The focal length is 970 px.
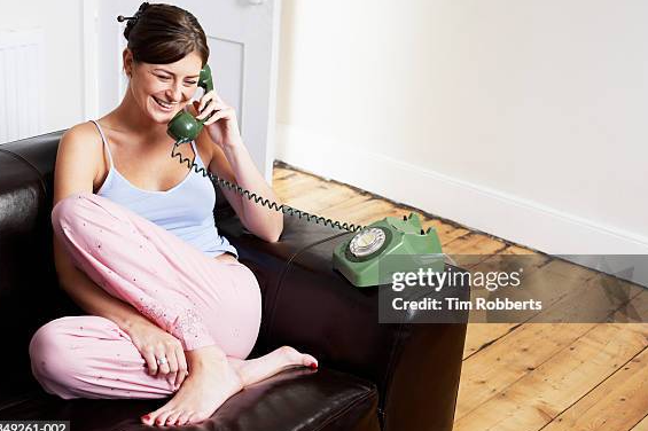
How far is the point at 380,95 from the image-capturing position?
3.88 m

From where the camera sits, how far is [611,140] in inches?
128

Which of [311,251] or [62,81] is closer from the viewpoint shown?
[311,251]

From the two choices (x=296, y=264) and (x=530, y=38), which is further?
(x=530, y=38)

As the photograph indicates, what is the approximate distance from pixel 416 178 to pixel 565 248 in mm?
674

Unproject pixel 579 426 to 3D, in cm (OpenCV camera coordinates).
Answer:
(66, 54, 250)

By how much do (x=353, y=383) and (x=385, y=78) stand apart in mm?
2170

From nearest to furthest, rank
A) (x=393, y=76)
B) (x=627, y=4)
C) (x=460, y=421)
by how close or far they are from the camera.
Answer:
(x=460, y=421)
(x=627, y=4)
(x=393, y=76)

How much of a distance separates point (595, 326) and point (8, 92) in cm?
198

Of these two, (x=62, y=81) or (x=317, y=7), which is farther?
(x=317, y=7)

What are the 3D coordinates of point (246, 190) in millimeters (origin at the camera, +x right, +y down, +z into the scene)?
(-166, -52, 2065)

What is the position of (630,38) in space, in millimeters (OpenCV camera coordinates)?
(990, -573, 3145)

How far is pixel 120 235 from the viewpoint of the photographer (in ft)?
5.83

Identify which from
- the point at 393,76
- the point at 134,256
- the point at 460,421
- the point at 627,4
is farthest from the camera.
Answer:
the point at 393,76

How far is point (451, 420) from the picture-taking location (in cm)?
212

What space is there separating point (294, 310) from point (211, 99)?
46 cm

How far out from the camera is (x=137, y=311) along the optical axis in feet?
5.91

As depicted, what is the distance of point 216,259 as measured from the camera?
2.00 m

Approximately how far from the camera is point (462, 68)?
3.59 m

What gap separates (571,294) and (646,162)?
499 mm

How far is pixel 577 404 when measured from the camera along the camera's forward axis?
8.55ft

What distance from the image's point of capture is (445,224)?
12.3 feet

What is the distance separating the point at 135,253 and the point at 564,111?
2000 mm
